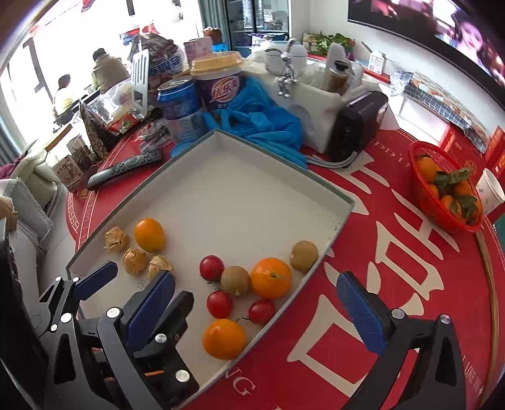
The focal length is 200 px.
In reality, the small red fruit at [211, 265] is 21 mm wide.
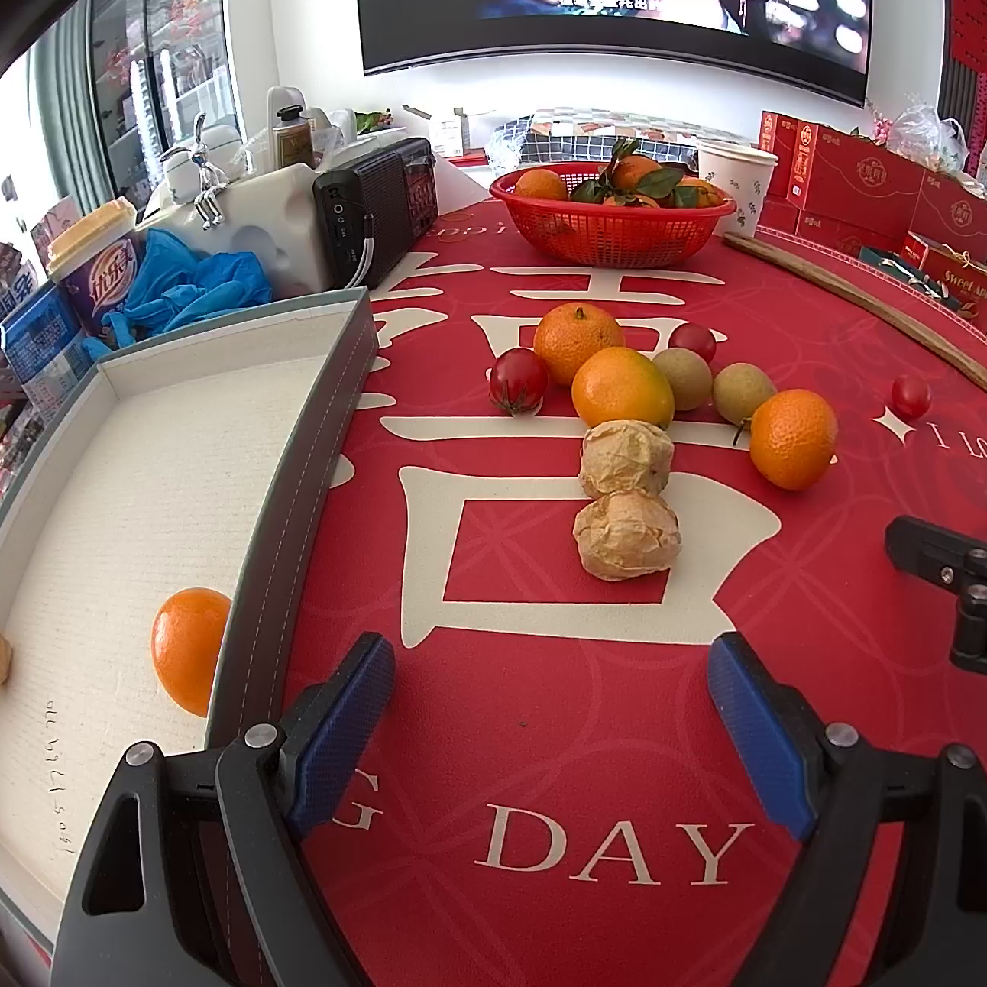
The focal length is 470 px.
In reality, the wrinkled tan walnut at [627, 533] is 28 mm wide.
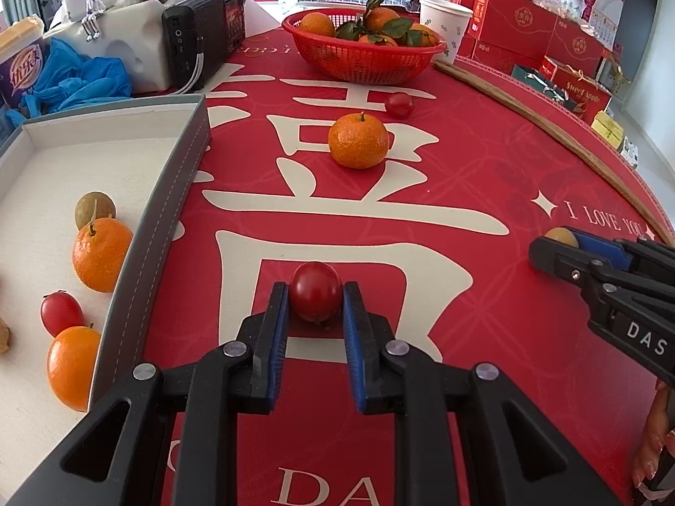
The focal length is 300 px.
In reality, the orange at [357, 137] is 36 mm wide.
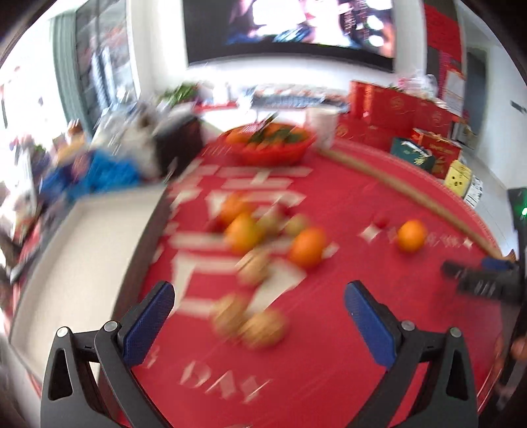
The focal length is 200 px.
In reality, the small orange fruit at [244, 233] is 33 mm wide.
